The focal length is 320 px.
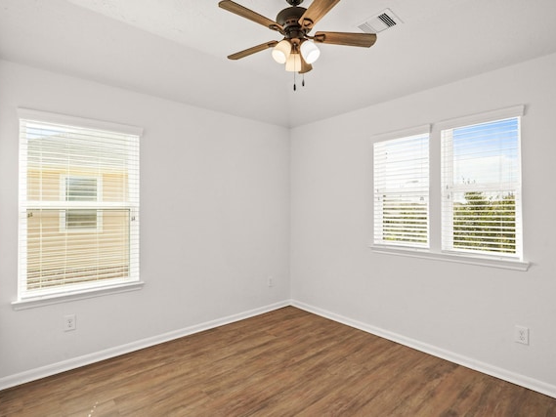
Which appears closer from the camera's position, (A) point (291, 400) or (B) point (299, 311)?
(A) point (291, 400)

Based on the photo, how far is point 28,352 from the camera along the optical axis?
2.64 meters

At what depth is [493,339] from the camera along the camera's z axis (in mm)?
2700

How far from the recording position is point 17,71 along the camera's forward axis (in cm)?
259

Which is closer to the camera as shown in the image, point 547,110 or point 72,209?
point 547,110

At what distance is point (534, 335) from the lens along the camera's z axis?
98.2 inches

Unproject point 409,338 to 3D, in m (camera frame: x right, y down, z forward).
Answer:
(1.37, 1.35, 3.28)

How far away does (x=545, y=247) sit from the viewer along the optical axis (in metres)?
2.46

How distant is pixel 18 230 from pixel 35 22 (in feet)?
5.20

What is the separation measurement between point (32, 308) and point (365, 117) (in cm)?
373

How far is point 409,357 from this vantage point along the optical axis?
300 centimetres

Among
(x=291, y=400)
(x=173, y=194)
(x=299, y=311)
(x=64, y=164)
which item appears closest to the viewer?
(x=291, y=400)

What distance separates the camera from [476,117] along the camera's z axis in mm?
2792

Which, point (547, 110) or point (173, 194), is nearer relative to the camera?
point (547, 110)

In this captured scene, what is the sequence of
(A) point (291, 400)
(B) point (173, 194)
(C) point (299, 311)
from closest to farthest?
(A) point (291, 400) → (B) point (173, 194) → (C) point (299, 311)

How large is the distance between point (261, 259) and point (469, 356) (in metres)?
2.53

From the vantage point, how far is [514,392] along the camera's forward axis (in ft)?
7.98

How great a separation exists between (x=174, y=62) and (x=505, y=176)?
10.3 ft

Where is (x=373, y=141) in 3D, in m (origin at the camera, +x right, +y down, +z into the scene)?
(1.10, -0.77, 3.62)

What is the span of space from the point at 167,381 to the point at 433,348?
247 centimetres

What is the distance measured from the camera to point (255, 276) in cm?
424

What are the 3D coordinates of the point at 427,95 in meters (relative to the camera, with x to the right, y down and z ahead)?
(1.50, -1.13, 3.15)

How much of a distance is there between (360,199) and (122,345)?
295cm
